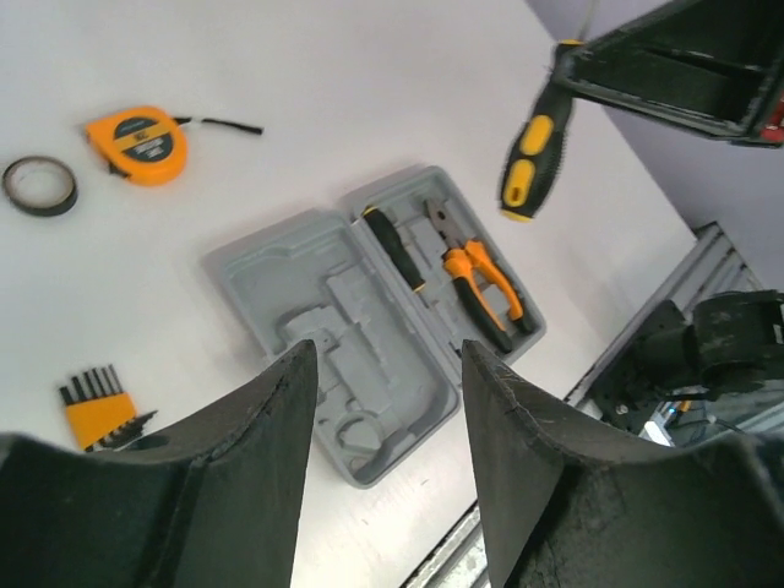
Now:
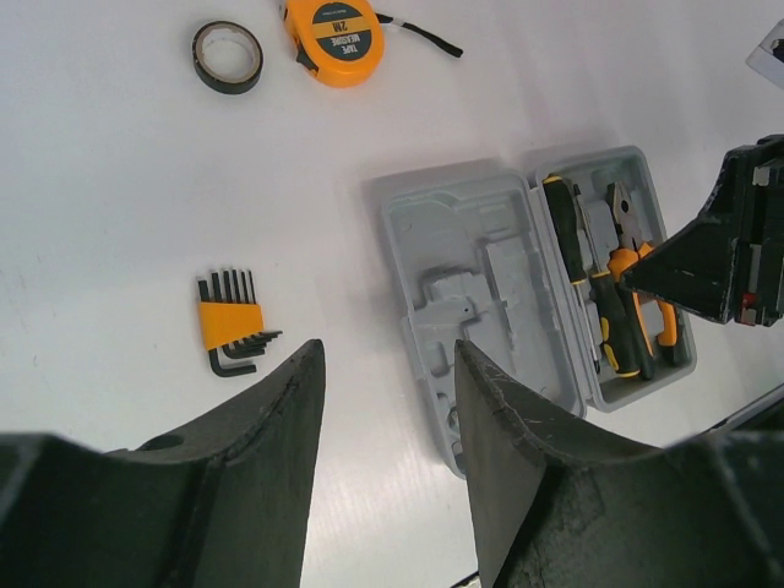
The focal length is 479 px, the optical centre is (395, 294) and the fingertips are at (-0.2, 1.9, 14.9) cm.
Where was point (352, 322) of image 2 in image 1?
[223, 382]
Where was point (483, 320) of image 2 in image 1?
[342, 344]
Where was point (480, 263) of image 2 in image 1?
[328, 297]
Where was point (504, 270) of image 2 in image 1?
[349, 296]
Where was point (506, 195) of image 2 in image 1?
[334, 234]
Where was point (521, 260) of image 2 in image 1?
[364, 284]
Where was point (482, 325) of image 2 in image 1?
[342, 349]
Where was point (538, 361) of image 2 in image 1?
[407, 365]
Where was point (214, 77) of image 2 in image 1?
[31, 206]
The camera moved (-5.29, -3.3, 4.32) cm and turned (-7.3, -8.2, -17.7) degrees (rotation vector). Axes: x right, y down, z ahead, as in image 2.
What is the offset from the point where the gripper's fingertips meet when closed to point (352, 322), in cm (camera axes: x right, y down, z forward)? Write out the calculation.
In image 1: (223, 382)
Lens distortion: small
Without the rotation = (223, 382) rotated by (7.3, 8.2, 17.7) degrees = (289, 275)
Disparity in x = 289 − 352 = -63 px
Pixels from centre = 289 − 395 = -106 px
Depth = (focal length × move right − pixels from centre × move ahead) ÷ disparity = (479 × (-5.29) − (-106) × 4.32) ÷ (-63) = (-2533.91 − (-457.92)) ÷ (-63) = -2075.99 ÷ (-63) = 33.0 cm
Right of the camera = (x − centre x) × depth ÷ focal length = (352 − 395) × 33.0 ÷ 479 = -3.0 cm
Down from the camera = (y − centre y) × depth ÷ focal length = (322 − 294) × 33.0 ÷ 479 = 1.9 cm
Offset = (right, down, depth) − fingertips = (-3.0, 1.9, 33.0) − (-0.2, 1.9, 14.9) = (-2.8, 0.0, 18.1) cm
Between the fingers? no
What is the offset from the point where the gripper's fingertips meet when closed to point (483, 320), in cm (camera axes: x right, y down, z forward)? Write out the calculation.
In image 1: (342, 344)
Lens distortion: small
Without the rotation = (342, 344) rotated by (7.3, 8.2, 17.7) degrees = (407, 276)
Disparity in x = 407 − 483 = -76 px
Pixels from centre = 407 − 395 = 12 px
Depth = (focal length × move right − pixels from centre × move ahead) ÷ disparity = (479 × (-5.29) − 12 × 4.32) ÷ (-76) = (-2533.91 − 51.84) ÷ (-76) = -2585.75 ÷ (-76) = 34.0 cm
Right of the camera = (x − centre x) × depth ÷ focal length = (483 − 395) × 34.0 ÷ 479 = 6.2 cm
Down from the camera = (y − centre y) × depth ÷ focal length = (320 − 294) × 34.0 ÷ 479 = 1.8 cm
Offset = (right, down, depth) − fingertips = (6.2, 1.8, 34.0) − (-0.2, 1.9, 14.9) = (6.4, -0.1, 19.1) cm
Between the fingers? no
